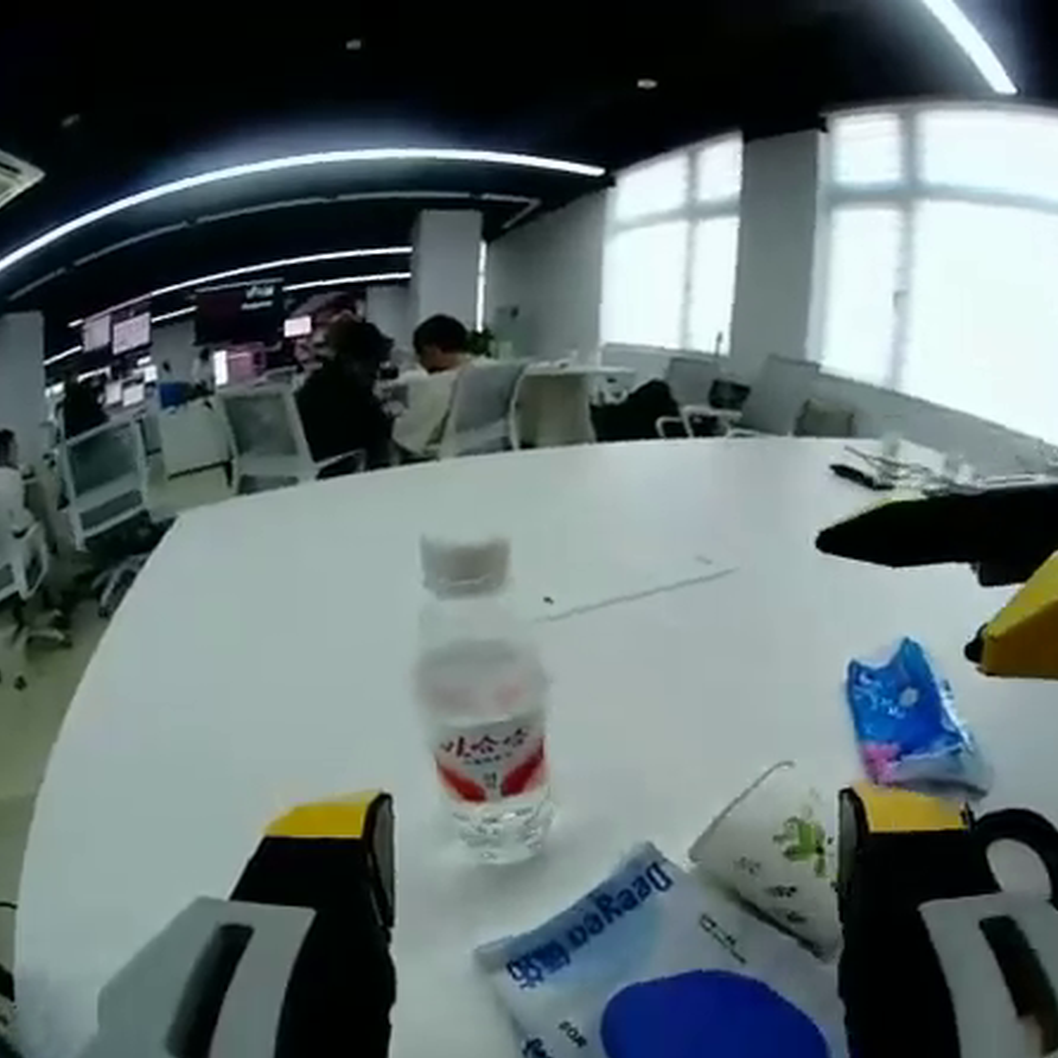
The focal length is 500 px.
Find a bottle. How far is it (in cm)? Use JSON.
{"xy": [480, 677], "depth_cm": 17.4}
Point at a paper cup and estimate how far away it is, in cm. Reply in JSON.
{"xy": [769, 848], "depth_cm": 18.9}
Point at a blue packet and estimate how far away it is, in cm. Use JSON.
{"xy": [916, 746], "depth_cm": 28.4}
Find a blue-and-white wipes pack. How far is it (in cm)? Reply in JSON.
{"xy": [670, 1014], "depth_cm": 15.3}
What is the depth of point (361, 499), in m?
0.728
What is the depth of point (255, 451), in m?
1.648
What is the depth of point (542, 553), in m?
0.568
